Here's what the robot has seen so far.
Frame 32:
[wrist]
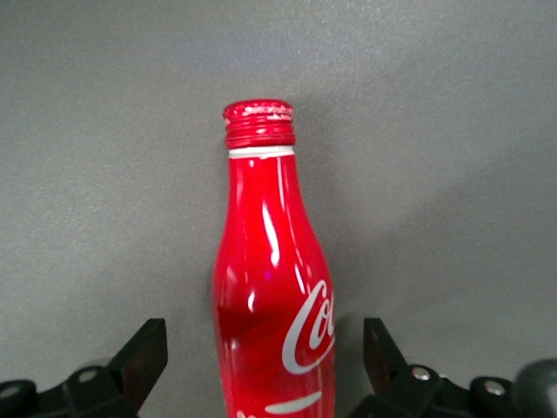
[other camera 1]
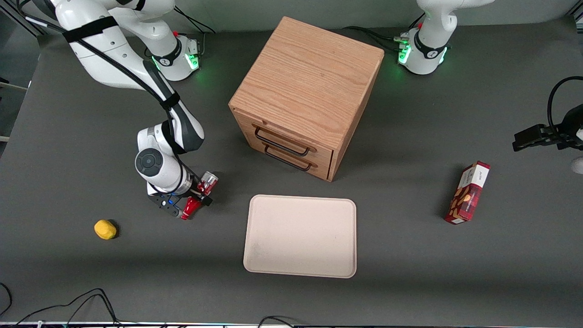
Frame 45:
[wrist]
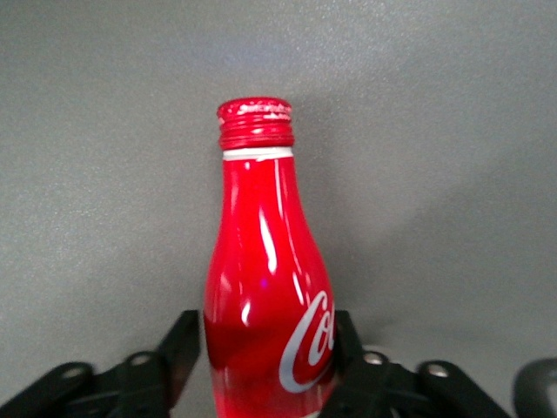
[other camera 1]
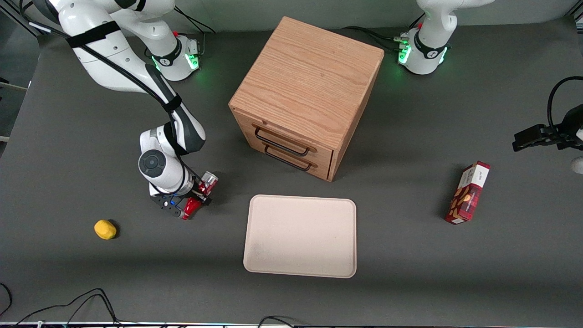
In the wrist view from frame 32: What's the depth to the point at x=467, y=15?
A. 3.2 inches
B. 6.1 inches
B.
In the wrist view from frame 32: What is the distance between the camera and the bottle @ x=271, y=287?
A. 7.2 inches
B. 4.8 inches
B.
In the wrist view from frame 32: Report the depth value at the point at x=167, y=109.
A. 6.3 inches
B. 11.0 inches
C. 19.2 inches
A.
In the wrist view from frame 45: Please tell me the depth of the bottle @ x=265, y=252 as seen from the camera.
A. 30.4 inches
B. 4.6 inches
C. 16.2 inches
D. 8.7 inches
B.
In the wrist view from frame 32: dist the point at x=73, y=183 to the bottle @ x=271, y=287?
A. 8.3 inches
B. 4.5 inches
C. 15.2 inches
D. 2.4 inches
B.
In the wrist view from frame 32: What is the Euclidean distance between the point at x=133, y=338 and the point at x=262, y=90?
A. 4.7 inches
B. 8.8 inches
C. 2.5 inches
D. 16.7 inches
A.
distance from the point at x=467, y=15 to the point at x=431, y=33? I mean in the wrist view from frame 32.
0.7 inches
